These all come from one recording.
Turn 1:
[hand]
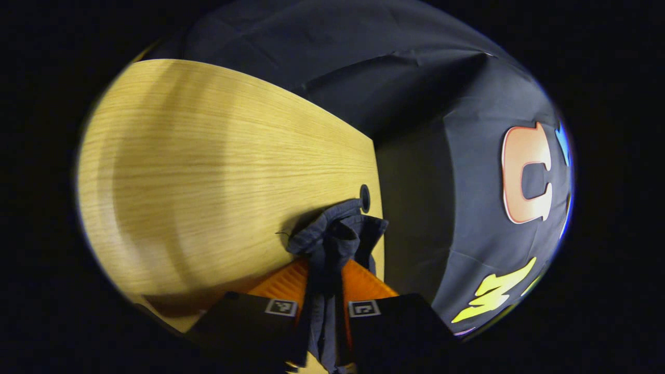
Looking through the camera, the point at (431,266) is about 330 mm away.
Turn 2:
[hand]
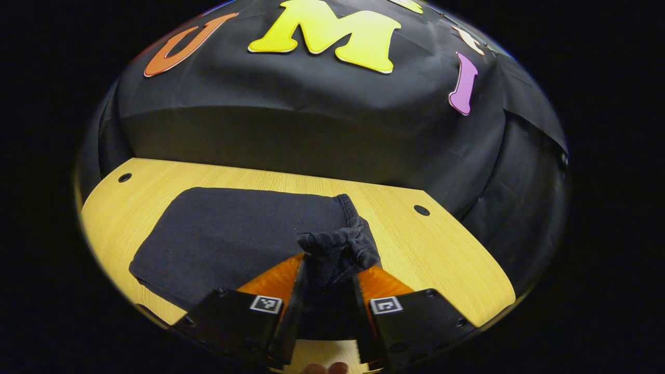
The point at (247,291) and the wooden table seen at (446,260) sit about 351 mm from each other.
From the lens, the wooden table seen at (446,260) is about 254 mm away.
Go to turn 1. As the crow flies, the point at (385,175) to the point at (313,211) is 278 mm.
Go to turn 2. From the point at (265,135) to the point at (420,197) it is 504 mm.
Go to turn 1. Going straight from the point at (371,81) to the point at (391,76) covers 60 mm.
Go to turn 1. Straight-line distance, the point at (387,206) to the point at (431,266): 224 mm.
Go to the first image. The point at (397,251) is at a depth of 385 mm.
